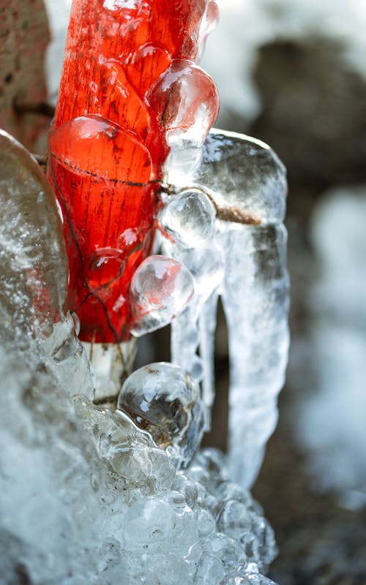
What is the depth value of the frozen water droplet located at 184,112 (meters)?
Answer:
~0.350 meters
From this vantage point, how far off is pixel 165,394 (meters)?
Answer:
~0.360 meters
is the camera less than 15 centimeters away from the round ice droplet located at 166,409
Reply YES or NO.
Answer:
NO
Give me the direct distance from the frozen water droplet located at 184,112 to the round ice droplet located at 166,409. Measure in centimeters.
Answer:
~10.9 centimeters
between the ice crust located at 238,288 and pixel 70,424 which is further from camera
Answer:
the ice crust located at 238,288
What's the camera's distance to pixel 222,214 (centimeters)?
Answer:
~37.9 centimeters
